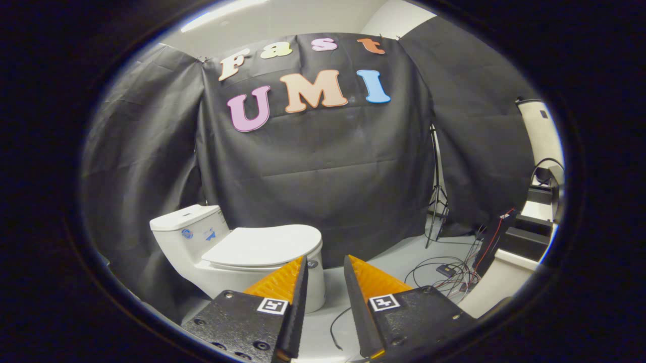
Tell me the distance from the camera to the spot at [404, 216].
About 0.981 m.
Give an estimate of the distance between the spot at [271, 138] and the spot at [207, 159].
Somewhere around 0.427 m.
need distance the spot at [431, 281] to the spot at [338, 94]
I get 1.258 m.
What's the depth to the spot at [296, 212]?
I'd say 0.851 m.
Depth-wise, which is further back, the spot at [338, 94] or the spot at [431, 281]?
My answer is the spot at [338, 94].
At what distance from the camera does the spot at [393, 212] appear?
That's 0.930 m.
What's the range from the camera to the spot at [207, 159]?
Depth: 0.755 m.
